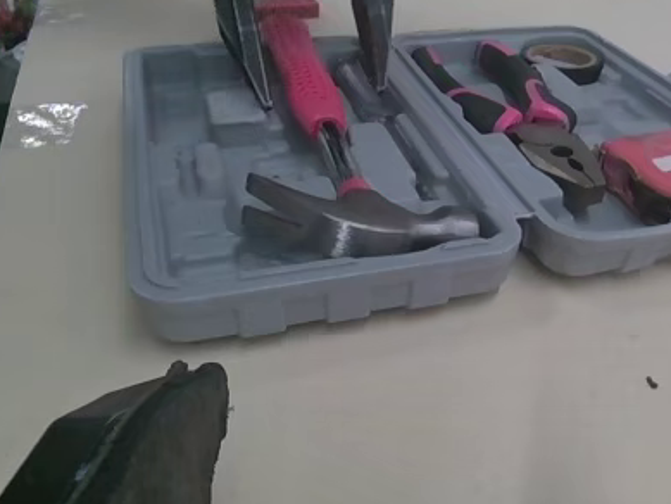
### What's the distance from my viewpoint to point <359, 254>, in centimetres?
Roughly 21 cm from the viewpoint.

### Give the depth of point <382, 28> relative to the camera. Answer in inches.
Roughly 12 in from the viewpoint.

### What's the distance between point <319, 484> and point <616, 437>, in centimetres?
Best guess: 8 cm.

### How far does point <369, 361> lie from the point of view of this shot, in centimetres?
Roughly 20 cm from the viewpoint.

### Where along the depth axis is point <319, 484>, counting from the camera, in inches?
It's roughly 7 in from the lens.

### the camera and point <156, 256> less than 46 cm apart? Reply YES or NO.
YES

